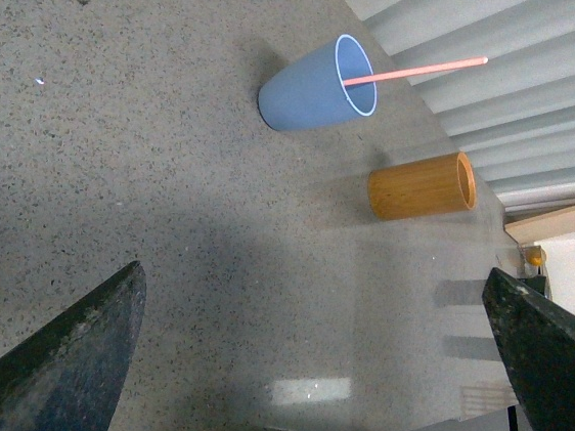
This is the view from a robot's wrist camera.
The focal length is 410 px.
(1) how far forward along the gripper's axis is the cup seen at (x=306, y=96) relative to the finger tips
Solution: 0.300 meters
